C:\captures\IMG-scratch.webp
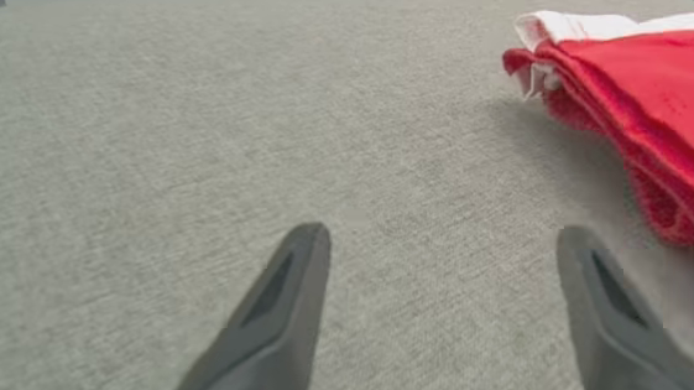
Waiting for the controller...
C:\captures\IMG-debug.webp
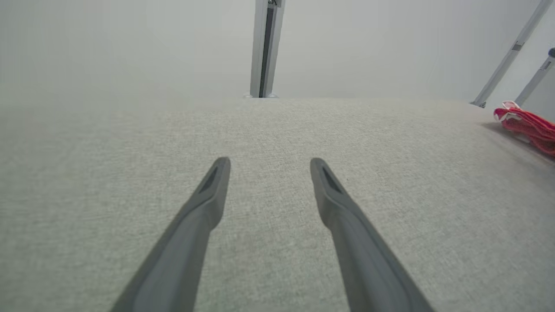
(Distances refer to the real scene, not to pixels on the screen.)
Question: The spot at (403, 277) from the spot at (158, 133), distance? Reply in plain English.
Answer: It's about 22.8 cm.

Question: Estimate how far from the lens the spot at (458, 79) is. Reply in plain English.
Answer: 83.4 cm or so.

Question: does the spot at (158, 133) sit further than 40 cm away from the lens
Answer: no

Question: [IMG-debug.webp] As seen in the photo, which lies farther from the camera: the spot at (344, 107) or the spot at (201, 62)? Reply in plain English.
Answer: That would be the spot at (201, 62).

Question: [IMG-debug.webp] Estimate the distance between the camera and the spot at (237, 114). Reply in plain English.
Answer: 26.7 cm.

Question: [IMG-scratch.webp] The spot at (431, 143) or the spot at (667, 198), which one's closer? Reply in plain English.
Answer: The spot at (667, 198) sits closer.

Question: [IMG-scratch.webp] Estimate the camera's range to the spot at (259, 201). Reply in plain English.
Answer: Its depth is about 18.9 cm.

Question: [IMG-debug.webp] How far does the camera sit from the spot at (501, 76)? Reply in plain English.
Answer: The spot at (501, 76) sits about 86.3 cm away.

